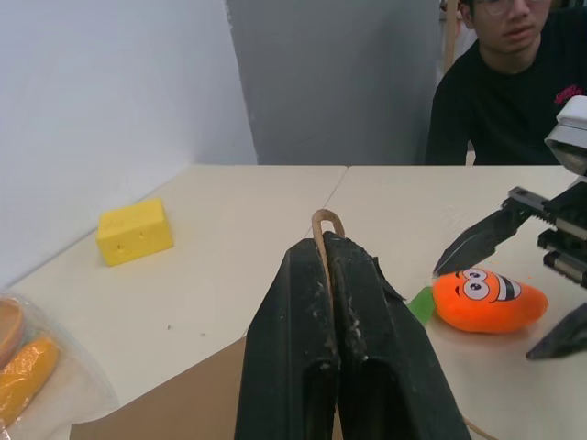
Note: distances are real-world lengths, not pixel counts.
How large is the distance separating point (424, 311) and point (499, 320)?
63 millimetres

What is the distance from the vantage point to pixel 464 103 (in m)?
0.885

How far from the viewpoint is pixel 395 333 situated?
2.40 inches

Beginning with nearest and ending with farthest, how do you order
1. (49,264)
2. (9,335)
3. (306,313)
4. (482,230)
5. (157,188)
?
(306,313) < (482,230) < (9,335) < (49,264) < (157,188)

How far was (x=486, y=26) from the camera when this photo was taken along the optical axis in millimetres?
804

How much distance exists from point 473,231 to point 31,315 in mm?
485

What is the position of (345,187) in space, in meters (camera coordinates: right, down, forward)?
(0.089, -0.060, 0.642)

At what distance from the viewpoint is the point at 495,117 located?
0.874 m

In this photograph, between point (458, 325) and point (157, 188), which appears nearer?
point (458, 325)

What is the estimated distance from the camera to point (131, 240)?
52.1cm

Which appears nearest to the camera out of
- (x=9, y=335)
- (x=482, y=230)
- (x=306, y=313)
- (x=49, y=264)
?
(x=306, y=313)

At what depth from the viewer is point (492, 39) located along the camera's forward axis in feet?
2.672

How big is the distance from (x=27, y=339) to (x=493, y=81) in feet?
3.352

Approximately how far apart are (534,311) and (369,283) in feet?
0.995

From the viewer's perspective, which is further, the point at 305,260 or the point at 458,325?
the point at 458,325

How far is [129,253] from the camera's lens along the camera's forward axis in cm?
52.6

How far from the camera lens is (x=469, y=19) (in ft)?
2.741

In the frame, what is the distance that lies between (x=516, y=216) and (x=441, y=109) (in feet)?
2.491

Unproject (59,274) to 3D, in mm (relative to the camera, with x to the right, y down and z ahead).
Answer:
(-355, 80, 532)

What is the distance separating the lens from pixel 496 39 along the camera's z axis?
80.7 centimetres

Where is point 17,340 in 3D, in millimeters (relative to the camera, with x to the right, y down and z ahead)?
(-282, 122, 358)

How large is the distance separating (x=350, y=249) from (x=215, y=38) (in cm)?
92.2

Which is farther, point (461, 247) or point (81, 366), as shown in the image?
point (81, 366)
